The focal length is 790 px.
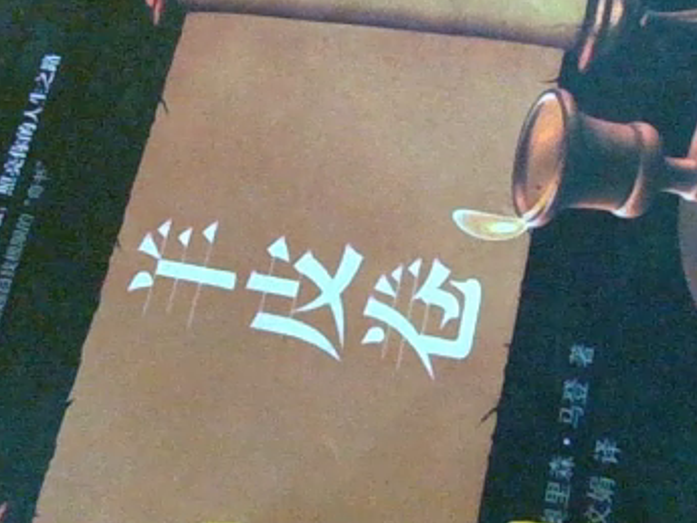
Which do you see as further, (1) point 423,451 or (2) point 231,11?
(2) point 231,11

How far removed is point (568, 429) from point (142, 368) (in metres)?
0.06

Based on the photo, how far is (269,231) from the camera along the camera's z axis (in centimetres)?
11.0

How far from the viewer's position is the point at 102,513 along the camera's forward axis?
0.345ft

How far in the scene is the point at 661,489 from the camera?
0.299ft

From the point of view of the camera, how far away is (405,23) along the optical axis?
113mm

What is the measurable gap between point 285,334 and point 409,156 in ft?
0.10

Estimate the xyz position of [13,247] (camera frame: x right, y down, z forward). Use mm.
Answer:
(-49, -2, 118)

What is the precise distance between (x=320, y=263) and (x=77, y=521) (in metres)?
0.05

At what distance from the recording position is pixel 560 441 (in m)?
0.10

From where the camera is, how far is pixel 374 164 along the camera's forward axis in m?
0.11

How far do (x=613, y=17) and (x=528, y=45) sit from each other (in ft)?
0.04

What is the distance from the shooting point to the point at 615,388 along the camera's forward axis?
3.76 inches

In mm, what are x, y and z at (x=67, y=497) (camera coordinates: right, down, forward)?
(-37, 32, 106)

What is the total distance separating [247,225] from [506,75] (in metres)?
0.04

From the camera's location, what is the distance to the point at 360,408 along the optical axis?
0.10m

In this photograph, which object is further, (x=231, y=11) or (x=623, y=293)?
(x=231, y=11)

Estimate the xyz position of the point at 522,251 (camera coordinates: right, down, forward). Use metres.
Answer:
(0.023, -0.001, 0.102)

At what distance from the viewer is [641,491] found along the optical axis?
0.09 metres

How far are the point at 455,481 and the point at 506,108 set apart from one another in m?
0.05
